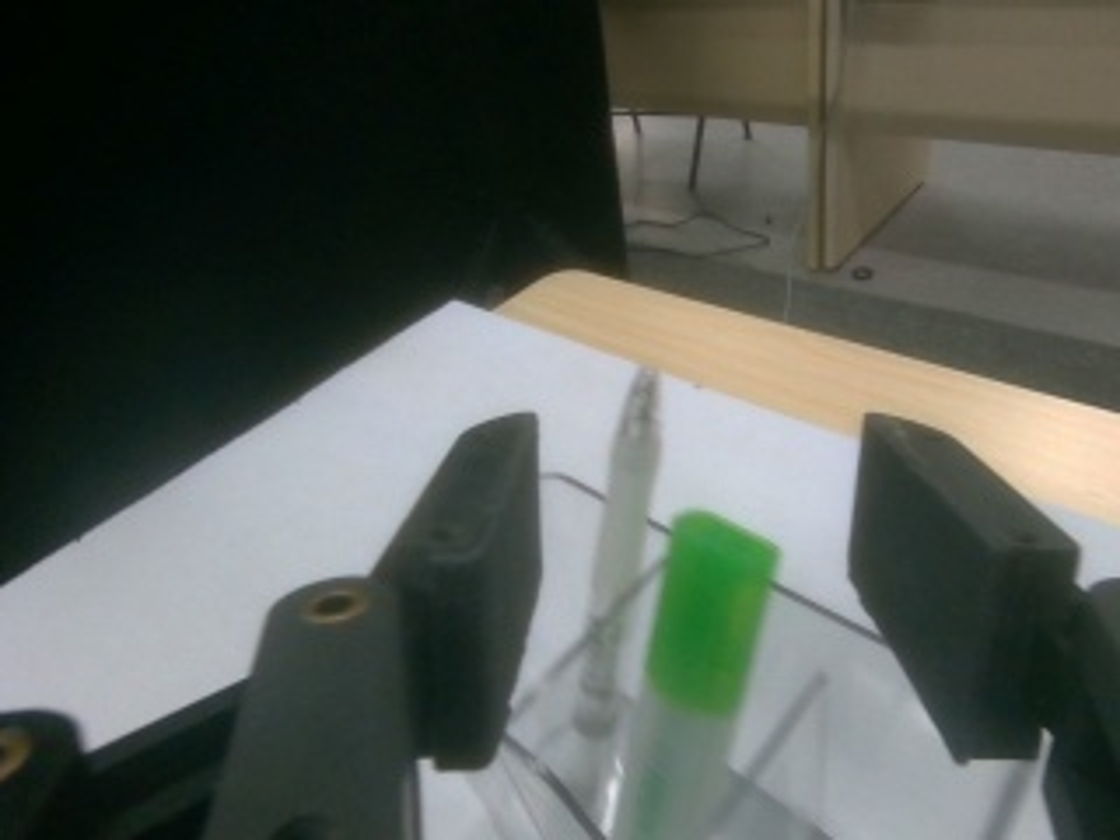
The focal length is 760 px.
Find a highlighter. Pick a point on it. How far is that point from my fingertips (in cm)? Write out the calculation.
Where the fingertips would meet: pixel (689, 464), depth: about 11.2 cm
Highlighter: pixel (719, 561), depth: about 16.1 cm
Ahead = object depth - fingertip depth = 16.1 - 11.2 = 4.9 cm
Right of the fingertips: about 1.0 cm
Down from the fingertips: about 2.3 cm
Total distance = sqrt(ahead^2 + right^2 + down^2) = sqrt(4.9^2 + 1.0^2 + 2.3^2) = 5.5 cm
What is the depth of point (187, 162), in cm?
86.9
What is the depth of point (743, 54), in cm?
160.6
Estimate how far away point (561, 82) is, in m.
1.27
